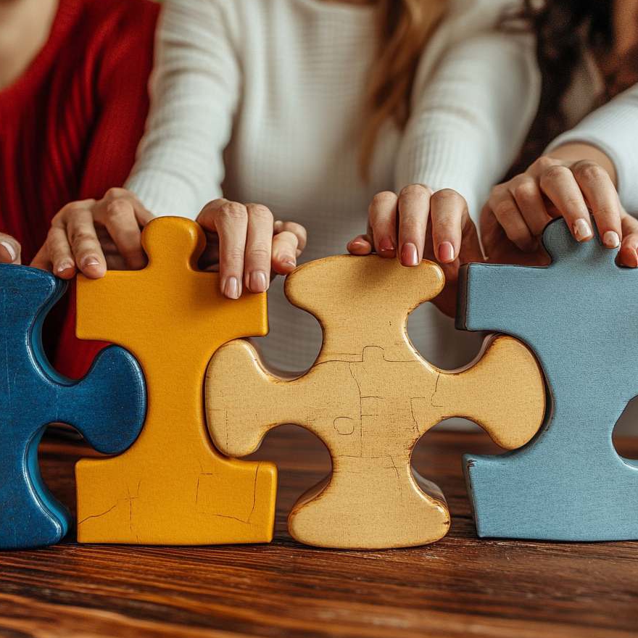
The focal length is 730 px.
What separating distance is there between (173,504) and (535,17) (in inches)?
37.3

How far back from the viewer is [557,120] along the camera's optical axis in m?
1.14

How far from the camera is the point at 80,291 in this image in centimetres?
65

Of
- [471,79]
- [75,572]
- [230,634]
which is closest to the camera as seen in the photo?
[230,634]

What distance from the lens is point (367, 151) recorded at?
3.87 ft

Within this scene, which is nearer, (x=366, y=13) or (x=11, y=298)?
(x=11, y=298)

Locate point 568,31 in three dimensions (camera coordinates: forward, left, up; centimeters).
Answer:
(114, -40, 46)

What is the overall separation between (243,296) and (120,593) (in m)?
0.26

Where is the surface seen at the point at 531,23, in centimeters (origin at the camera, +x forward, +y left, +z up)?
(115, -34, 48)

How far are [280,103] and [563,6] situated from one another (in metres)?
0.49

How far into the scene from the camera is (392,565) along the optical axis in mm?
609

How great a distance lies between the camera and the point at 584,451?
0.65 meters

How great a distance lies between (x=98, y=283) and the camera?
0.65 metres

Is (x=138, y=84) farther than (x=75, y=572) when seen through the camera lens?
Yes

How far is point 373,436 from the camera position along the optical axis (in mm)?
650

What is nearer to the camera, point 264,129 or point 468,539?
point 468,539

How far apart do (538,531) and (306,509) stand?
0.21 meters

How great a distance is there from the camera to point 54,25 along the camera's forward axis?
3.93 ft

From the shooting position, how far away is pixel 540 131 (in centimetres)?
114

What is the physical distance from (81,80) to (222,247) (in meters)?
0.67

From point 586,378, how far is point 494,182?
0.56 m

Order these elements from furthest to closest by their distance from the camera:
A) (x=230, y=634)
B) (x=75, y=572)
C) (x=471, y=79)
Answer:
(x=471, y=79) > (x=75, y=572) > (x=230, y=634)

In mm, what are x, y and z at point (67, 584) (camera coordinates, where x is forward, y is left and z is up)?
(564, 193, -204)
